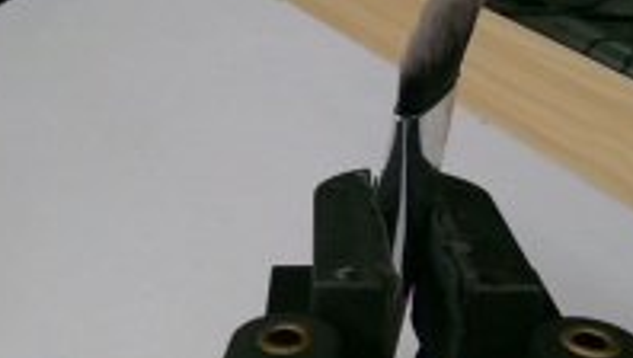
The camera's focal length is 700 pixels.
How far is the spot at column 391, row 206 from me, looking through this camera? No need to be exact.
4 in

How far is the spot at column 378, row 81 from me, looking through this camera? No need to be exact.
18 in

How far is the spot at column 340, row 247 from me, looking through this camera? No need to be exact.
3 in

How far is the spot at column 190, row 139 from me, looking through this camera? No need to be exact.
18 in

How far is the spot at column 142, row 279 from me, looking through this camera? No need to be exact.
15 in

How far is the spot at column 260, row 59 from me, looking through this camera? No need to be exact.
19 in

